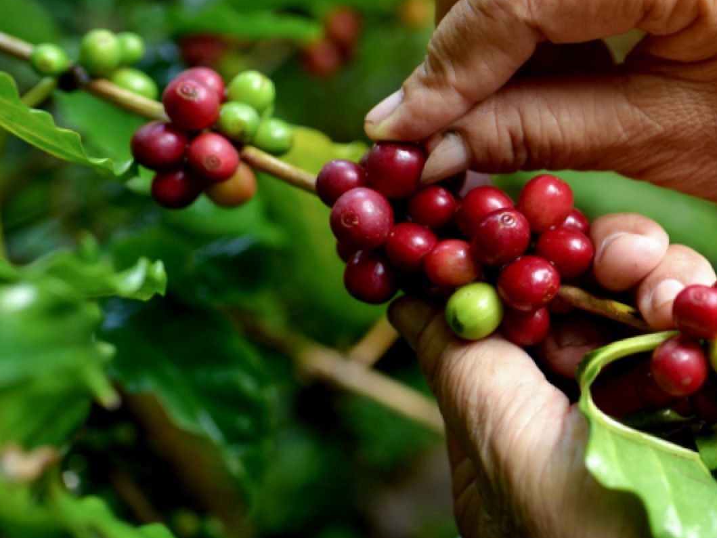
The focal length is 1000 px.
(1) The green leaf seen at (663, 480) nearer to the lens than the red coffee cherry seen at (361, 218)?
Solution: Yes.
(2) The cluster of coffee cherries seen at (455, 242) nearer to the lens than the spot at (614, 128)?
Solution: Yes.
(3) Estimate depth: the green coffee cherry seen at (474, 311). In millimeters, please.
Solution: Roughly 234 mm from the viewpoint.
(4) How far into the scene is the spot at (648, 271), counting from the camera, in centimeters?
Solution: Somewhere near 24.0 cm.
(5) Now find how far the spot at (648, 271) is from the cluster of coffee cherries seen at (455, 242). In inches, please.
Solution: Just about 1.9 in.
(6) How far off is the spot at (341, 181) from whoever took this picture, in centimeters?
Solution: Its depth is about 24.9 cm.
